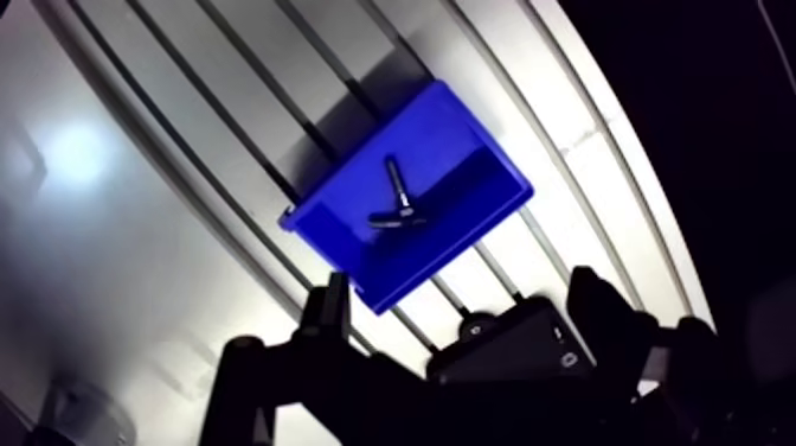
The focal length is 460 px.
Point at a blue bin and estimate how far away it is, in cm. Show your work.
Location: (440, 253)
Edges: (358, 149), (458, 255)
Size in pixels = √((458 - 358)² + (255 - 149)²) = 146 px
Actual size ≈ 10.4 cm
Distance from the camera = focal length · actual size / size in pixels = 460 · 10.4 / 146 = 32.8 cm
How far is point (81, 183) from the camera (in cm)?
38.6
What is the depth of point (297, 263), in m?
0.413
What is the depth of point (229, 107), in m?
0.359
